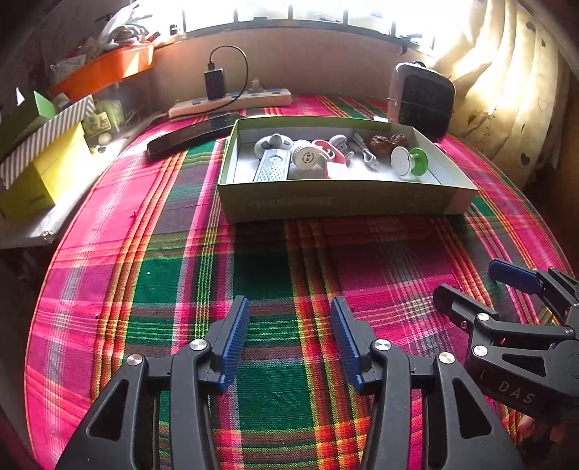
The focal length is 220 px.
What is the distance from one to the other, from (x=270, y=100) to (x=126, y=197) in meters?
0.326

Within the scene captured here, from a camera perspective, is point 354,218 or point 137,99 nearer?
point 354,218

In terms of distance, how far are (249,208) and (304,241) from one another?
0.046m

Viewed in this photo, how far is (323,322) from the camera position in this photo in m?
0.122

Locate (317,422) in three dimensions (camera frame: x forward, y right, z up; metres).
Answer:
(0.085, 0.014, -0.089)

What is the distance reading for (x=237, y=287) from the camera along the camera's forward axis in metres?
0.135

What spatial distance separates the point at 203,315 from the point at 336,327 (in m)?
0.077

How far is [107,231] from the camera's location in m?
0.166

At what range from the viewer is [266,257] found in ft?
0.493

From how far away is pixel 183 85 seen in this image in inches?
17.21

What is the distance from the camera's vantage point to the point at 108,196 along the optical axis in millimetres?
203

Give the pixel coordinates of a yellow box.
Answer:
(43,181)

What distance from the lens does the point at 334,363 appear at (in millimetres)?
106

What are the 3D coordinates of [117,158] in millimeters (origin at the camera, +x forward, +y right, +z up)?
(273, -291, 148)

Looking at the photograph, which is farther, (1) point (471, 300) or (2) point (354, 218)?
(2) point (354, 218)

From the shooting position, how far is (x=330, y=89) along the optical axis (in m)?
0.483

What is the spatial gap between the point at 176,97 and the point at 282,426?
0.699m

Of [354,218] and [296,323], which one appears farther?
[354,218]
